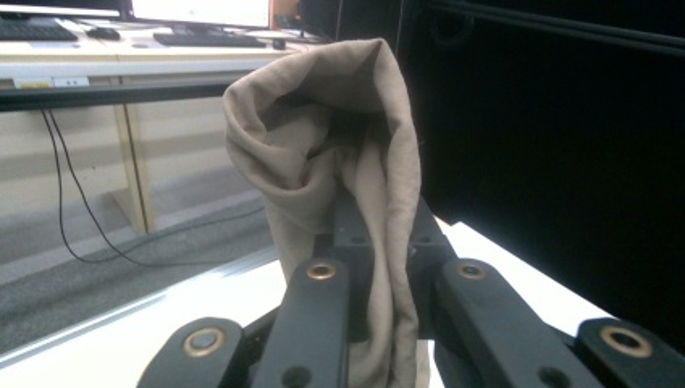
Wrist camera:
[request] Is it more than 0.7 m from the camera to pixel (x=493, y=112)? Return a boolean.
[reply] True
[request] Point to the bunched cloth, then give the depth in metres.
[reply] (x=340, y=162), 0.1 m
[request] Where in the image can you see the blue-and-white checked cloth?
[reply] No blue-and-white checked cloth in view, so I can't say.
